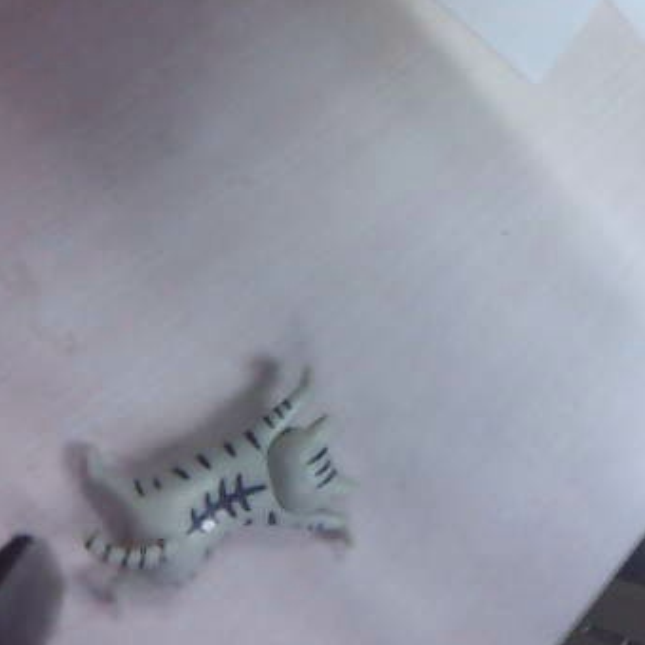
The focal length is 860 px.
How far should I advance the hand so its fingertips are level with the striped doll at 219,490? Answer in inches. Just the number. 2.6
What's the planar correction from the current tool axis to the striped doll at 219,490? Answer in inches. left by 1.6, then down by 2.5
